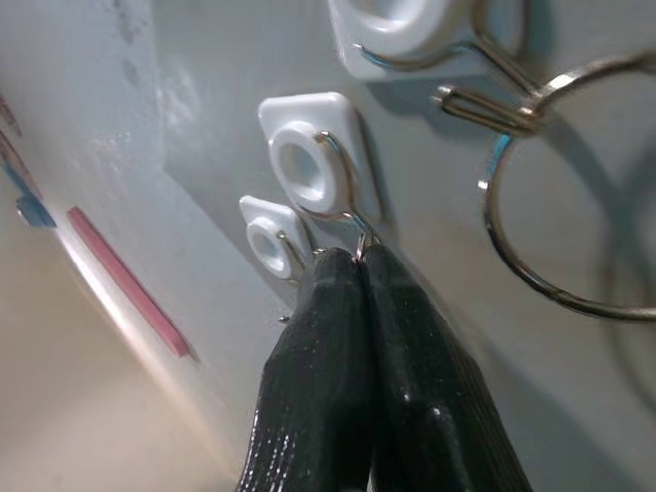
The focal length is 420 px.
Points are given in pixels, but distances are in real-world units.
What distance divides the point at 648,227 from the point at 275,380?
0.219ft

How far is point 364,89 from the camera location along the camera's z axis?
0.101 metres

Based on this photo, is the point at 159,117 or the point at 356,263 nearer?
the point at 356,263

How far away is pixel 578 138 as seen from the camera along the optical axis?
0.226ft

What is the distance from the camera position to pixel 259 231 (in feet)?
0.559

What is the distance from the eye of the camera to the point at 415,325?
66mm

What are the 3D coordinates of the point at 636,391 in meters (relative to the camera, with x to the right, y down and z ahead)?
(0.064, 0.031, 0.087)

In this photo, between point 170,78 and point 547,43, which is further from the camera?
point 170,78

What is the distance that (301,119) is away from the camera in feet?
0.391

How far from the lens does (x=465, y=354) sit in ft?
0.216

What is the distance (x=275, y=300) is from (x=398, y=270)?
151 mm

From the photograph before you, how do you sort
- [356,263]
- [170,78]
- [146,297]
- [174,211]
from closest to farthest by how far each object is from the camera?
[356,263], [170,78], [174,211], [146,297]

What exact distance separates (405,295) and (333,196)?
52 millimetres

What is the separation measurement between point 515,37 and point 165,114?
18.0cm

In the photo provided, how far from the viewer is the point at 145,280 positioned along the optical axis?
51.5 cm

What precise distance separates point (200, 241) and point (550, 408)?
21.4cm

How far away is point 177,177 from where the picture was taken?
0.237m

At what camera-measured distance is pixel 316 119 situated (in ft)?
0.377

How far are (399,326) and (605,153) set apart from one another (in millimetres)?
44

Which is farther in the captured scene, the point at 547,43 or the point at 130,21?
the point at 130,21

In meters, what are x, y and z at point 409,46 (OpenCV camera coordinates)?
(0.014, -0.034, 0.072)

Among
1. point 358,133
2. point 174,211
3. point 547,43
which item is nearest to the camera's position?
point 547,43

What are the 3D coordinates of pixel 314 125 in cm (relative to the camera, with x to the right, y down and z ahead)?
(-0.4, -3.2, 11.6)
